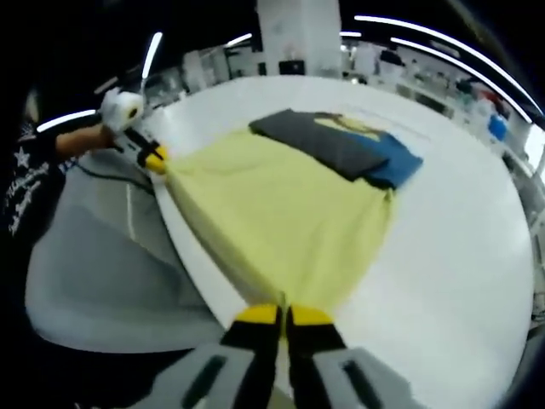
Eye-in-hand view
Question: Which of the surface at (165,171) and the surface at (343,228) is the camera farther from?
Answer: surface at (165,171)

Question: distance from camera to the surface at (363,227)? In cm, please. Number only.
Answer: 16.0

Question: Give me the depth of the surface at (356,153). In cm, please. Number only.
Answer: 24.0

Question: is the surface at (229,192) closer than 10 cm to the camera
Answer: no

